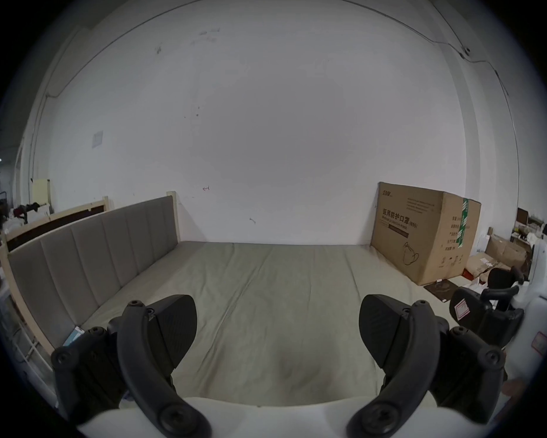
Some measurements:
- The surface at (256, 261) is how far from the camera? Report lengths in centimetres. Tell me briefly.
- The surface at (256, 261) appears at a camera distance of 91.9 cm.
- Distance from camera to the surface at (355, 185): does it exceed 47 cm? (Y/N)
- Y.
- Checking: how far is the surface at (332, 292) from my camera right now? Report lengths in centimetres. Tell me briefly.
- The z-distance from the camera to the surface at (332, 292) is 64.1 cm.
